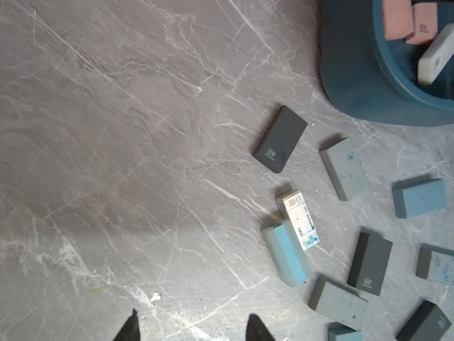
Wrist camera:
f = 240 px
### After a horizontal flip of the image, would the white eraser @ <292, 201> sit on the right side of the pink eraser @ <399, 23>?
1) yes
2) no
1) yes

### A tray lid slides in from the camera's right side. Which is hidden first: the white eraser @ <292, 201> or the pink eraser @ <399, 23>?
1) the white eraser
2) the pink eraser
2) the pink eraser

### A scanner reads this picture one horizontal line at a time, beginning with the top line. Which of the pink eraser @ <399, 23> or the dark eraser @ <282, 135> does it reach first?
1) the pink eraser
2) the dark eraser
1) the pink eraser

